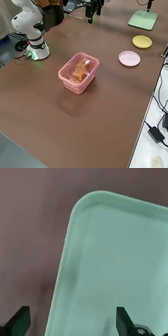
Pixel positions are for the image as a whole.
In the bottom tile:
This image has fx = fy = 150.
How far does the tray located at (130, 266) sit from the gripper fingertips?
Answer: roughly 8.6 centimeters
